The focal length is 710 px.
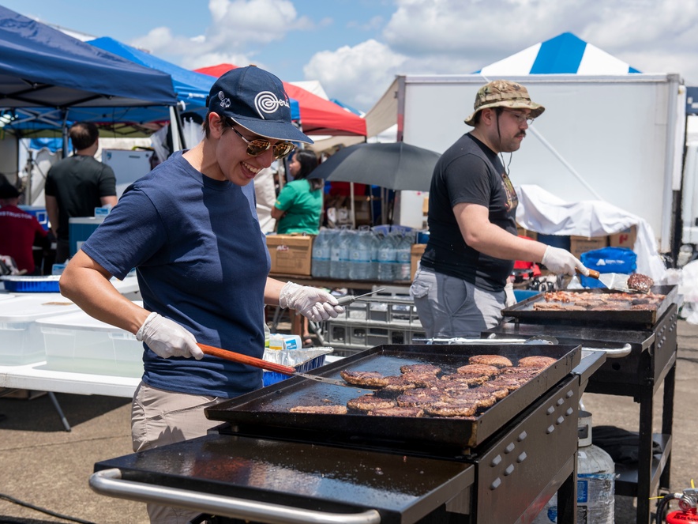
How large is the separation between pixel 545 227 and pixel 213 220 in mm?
7314

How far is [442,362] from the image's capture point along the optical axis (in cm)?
260

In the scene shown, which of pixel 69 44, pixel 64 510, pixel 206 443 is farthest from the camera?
pixel 69 44

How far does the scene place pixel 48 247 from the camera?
26.4 ft

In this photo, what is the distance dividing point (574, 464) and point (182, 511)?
1390 mm

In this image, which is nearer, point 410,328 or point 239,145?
point 239,145

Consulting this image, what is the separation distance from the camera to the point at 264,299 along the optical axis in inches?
103

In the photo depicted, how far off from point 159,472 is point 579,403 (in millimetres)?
1729

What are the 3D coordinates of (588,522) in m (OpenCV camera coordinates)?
(1.09, 1.18, 3.22)

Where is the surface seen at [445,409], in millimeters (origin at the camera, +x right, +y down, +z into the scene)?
(251, 380, 1841)

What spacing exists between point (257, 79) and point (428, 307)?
1.90 m

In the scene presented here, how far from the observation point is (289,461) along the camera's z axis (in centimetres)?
158

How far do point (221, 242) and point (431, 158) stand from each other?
6090 millimetres

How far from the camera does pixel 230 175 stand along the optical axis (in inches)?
82.2

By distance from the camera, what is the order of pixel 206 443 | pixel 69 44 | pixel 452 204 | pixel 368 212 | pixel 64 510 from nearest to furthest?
pixel 206 443, pixel 452 204, pixel 64 510, pixel 69 44, pixel 368 212

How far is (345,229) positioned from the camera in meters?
7.37

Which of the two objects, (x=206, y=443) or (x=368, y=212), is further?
(x=368, y=212)

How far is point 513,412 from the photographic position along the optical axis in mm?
1833

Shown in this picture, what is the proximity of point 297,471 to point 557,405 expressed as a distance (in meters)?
1.05

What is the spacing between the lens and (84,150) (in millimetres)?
6696

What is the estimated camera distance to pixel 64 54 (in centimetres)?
582

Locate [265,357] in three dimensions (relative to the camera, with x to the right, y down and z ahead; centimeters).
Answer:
(-39, 45, 339)

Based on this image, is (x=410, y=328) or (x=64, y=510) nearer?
(x=64, y=510)
